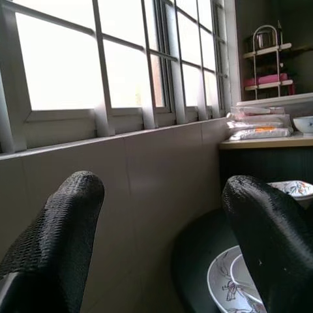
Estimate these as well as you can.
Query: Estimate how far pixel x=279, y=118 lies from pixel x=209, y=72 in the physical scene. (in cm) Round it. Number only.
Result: 35
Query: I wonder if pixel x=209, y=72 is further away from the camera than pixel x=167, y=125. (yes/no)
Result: Yes
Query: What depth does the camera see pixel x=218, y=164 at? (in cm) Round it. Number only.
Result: 94
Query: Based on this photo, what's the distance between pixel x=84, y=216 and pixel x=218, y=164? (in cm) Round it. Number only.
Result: 90
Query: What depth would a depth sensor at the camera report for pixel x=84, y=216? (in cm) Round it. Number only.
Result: 8
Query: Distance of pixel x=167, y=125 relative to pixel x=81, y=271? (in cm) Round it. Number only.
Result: 77
